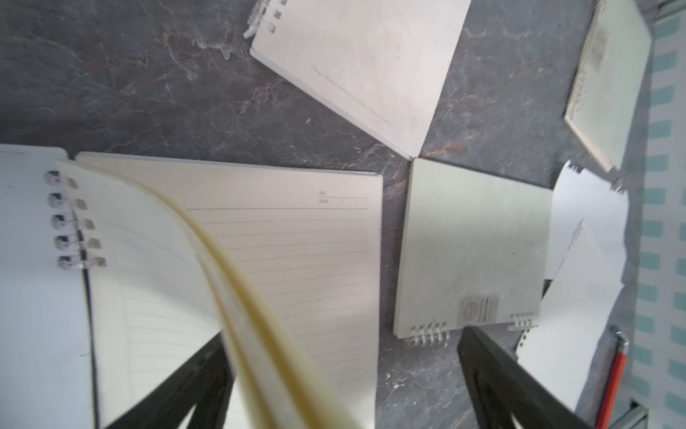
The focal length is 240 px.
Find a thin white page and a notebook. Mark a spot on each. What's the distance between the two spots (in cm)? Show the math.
Thin white page: pixel (296, 222), depth ≈ 17.4 cm
Notebook: pixel (365, 54), depth ≈ 18.7 cm
Gap across the image ≈ 13.2 cm
Depth gap = 18.7 - 17.4 = 1.3 cm
Straight-line distance = √(gap across the image² + depth gap²) = √(13.2² + 1.3²) = 13.3 cm
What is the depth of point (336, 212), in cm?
18.7
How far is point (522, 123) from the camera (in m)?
0.277
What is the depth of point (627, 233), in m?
0.397
